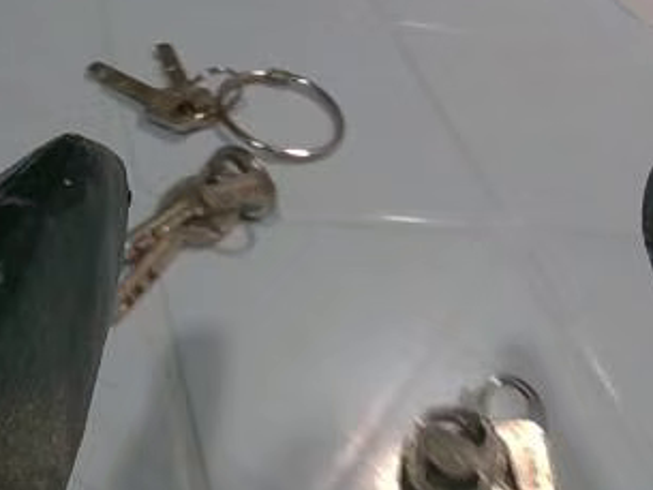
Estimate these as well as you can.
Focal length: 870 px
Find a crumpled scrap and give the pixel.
I can't spot any crumpled scrap.
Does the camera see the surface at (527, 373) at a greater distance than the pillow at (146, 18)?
I can't answer that: there isn't a pillow in the photo.
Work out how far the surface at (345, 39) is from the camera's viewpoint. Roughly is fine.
around 314 mm
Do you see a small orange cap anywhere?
no
